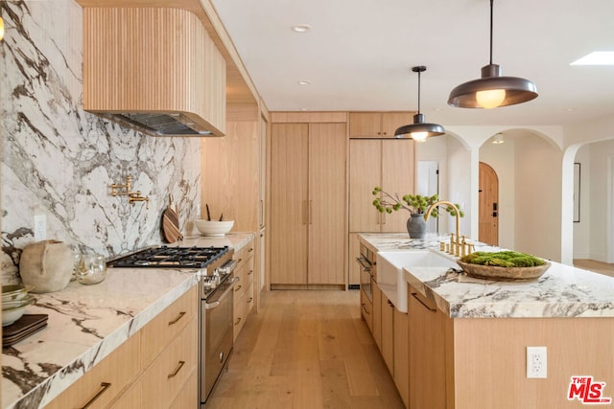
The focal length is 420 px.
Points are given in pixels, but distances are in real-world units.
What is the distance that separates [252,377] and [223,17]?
248 cm

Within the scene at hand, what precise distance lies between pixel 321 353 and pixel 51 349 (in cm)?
261

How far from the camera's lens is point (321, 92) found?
485 centimetres

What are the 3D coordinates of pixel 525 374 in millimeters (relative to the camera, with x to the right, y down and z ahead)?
(779, 610, 1513)

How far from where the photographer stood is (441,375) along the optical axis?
1.65 metres

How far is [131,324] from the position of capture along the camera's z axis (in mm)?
1316

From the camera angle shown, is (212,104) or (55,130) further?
(212,104)

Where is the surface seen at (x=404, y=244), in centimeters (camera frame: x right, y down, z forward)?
(77, 32, 337)

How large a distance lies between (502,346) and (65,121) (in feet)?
6.93

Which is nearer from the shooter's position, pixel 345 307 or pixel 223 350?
pixel 223 350

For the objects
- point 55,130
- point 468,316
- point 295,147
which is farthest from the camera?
point 295,147

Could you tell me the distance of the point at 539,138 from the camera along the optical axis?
813cm

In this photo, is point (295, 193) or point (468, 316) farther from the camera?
point (295, 193)

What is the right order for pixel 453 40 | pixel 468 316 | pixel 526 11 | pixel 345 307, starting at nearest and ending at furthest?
pixel 468 316 < pixel 526 11 < pixel 453 40 < pixel 345 307

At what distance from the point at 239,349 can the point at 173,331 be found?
6.07 ft

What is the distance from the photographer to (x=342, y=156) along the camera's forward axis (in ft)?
19.3

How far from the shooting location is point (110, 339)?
118 centimetres

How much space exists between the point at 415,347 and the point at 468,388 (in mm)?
541

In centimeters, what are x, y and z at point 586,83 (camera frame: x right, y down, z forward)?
(294, -127, 445)

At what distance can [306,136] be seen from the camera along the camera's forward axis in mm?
5887

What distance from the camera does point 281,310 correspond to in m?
4.78

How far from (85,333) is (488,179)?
9.14 metres

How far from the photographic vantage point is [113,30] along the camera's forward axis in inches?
88.1
